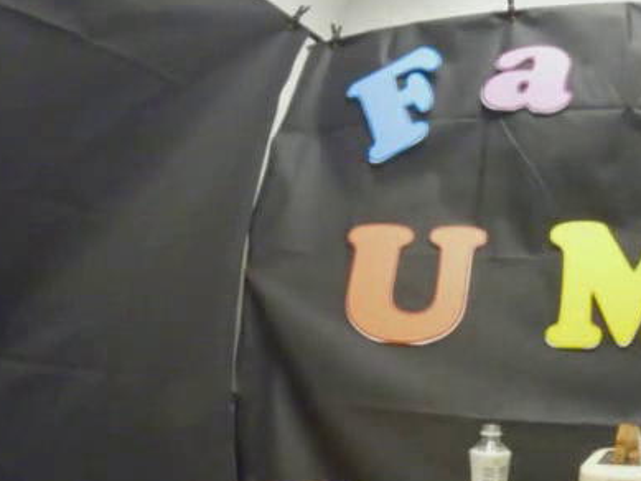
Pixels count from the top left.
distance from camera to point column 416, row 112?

1333 mm.

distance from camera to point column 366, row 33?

1594 mm.

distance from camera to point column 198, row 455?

1162 mm.

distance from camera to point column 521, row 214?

1064 mm.

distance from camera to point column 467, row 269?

1081 mm.

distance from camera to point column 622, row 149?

982 mm.

